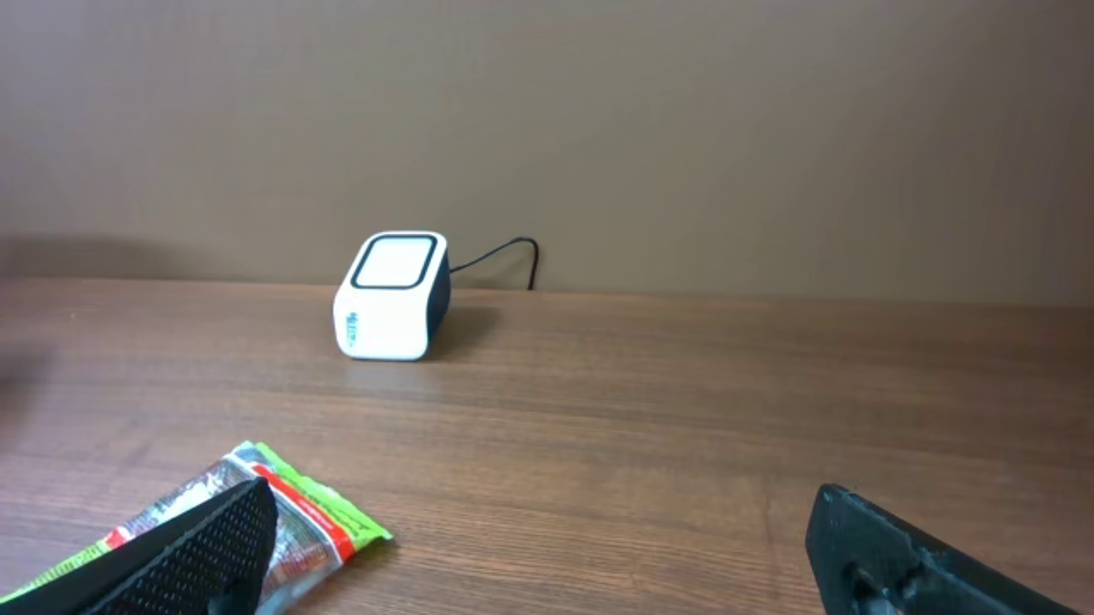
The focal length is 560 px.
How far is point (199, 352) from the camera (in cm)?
54.3
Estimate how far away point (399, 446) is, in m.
0.401
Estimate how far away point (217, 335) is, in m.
0.576
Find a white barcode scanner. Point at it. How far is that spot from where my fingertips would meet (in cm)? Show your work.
Where the fingertips would meet: pixel (540, 509), depth: about 9.5 cm
White barcode scanner: pixel (394, 296), depth: about 49.7 cm
Ahead = object depth - fingertip depth = 49.7 - 9.5 = 40.2 cm
Right of the fingertips: about -13.2 cm
Down from the fingertips: about -4.3 cm
Straight-line distance = sqrt(ahead^2 + right^2 + down^2) = sqrt(40.2^2 + (-13.2)^2 + (-4.3)^2) = 42.5 cm
